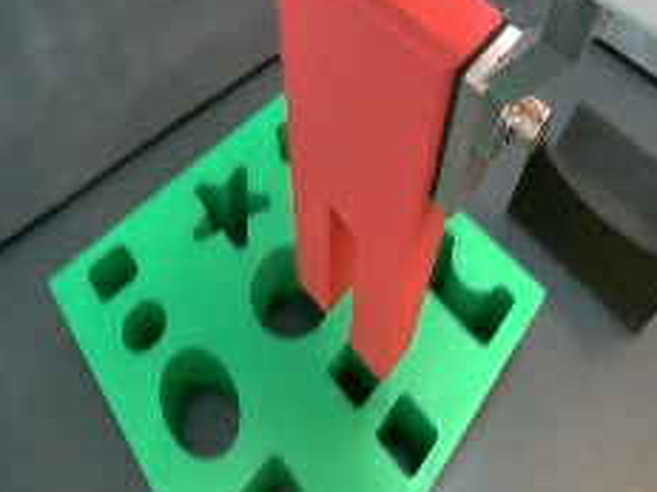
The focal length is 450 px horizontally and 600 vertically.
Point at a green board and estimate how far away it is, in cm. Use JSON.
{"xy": [189, 300], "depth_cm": 28.2}
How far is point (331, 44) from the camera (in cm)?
13.1
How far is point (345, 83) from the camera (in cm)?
13.5
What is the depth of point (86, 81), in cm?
37.2
